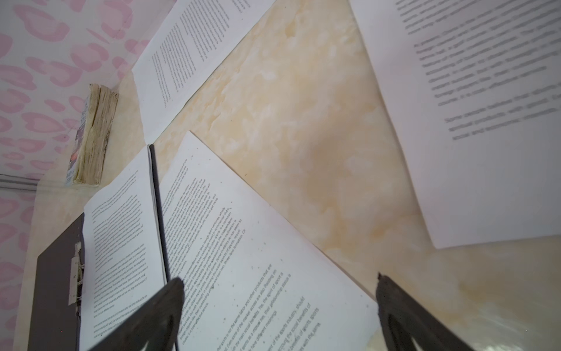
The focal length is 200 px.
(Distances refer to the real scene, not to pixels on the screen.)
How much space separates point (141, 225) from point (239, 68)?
0.255 m

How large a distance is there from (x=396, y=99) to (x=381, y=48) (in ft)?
0.158

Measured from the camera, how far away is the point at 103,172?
401mm

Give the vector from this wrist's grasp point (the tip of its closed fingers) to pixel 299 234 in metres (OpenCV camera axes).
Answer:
(0.019, -0.002, 0.080)

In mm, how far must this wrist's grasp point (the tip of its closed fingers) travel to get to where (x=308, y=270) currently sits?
78

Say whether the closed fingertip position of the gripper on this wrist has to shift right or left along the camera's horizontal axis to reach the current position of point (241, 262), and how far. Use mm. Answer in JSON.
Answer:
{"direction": "left", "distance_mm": 37}

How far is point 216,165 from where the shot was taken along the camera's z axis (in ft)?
0.791

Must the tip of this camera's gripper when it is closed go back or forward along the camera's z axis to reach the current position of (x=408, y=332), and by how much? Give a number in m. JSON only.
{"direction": "back", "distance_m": 0.024}

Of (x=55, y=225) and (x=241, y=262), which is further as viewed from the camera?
(x=55, y=225)

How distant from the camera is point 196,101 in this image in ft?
0.948

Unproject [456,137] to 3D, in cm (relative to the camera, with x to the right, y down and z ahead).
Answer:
(12.0, -2.5, 13.2)

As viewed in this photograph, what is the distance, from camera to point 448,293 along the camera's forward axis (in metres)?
0.121

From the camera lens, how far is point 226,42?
27.9 cm

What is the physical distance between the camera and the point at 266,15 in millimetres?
250

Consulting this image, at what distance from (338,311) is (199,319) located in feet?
0.499

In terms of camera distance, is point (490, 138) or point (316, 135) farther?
point (316, 135)

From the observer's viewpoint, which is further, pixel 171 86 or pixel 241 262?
pixel 171 86

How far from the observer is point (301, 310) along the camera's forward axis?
0.161 meters

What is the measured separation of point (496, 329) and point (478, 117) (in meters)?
0.118

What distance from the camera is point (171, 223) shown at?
26.2cm

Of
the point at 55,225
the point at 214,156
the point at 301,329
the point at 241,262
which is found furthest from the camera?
the point at 55,225

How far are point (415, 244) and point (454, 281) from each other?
0.086 feet

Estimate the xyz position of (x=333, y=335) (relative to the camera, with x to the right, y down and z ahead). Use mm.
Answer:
(41, 111, 147)

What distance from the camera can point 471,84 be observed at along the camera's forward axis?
0.134 meters

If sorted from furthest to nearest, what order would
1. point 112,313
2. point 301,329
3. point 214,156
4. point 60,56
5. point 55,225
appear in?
1. point 55,225
2. point 60,56
3. point 112,313
4. point 214,156
5. point 301,329

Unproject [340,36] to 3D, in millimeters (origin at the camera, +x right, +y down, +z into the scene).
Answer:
(60, -128, 192)

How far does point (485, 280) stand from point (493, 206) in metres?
0.041
